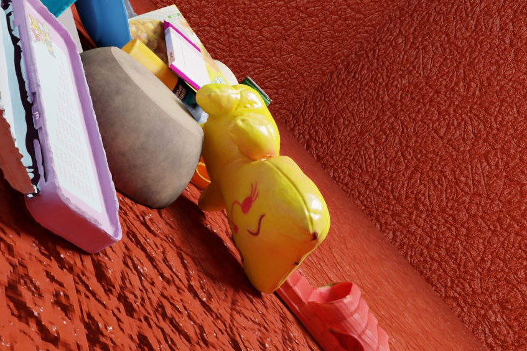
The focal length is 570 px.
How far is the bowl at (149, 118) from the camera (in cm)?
52.2
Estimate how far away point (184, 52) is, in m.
0.718
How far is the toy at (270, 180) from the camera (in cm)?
55.6
